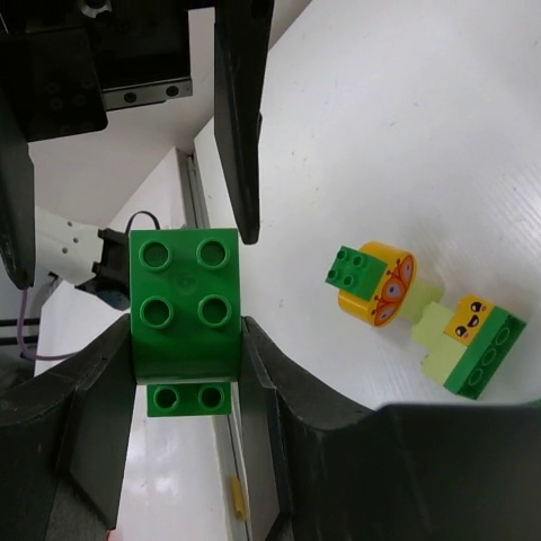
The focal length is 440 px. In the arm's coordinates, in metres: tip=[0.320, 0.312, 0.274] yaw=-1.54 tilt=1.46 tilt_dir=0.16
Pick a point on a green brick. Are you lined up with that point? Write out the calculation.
Green brick: pixel (185, 269)
Where the gripper would land if lowered vertically: (490, 424)
Offset right in the picture ≈ 0.021 m, ignoring height (the point only appears left of the landing spot because of the viewpoint)
Offset up in the picture ≈ 0.005 m
Picture right, in the arm's axes = (cos(yaw), sin(yaw)) = (cos(-1.54), sin(-1.54)) = (0.031, -1.000)
Picture up, in the arm's axes = (-sin(yaw), cos(yaw)) = (1.000, 0.031)
Move = offset right × picture right + offset up × picture up = 0.021 × (0.031, -1.000) + 0.005 × (1.000, 0.031) = (0.006, -0.021) m
Target = tip + move = (0.320, 0.312) + (0.006, -0.021) = (0.326, 0.291) m
Distance to move = √(0.006² + (-0.021)²) = 0.022 m
Lined up (within 0.02 m)? 0.022 ≥ 0.02, so no
